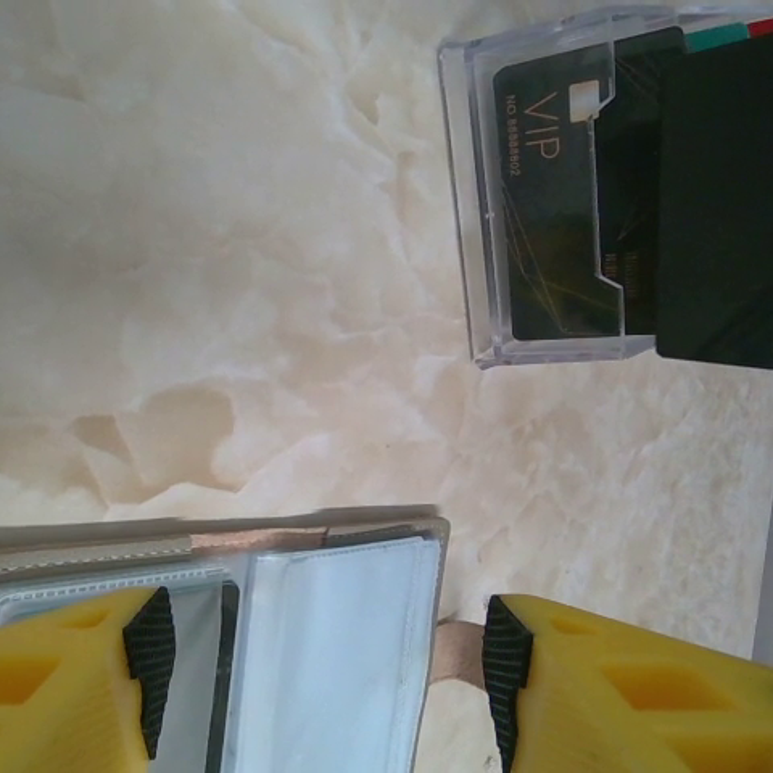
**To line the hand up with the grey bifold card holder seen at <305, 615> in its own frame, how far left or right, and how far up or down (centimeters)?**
0.6 cm left / 5.6 cm down

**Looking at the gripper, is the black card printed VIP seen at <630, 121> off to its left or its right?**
right

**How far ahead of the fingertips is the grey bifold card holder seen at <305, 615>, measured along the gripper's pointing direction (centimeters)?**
5.7 cm

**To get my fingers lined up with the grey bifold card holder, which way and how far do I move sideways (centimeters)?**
0.6 cm left

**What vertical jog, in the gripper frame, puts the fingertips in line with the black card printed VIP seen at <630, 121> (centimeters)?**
6.2 cm up

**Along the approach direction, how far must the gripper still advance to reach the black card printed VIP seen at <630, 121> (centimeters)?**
14.0 cm

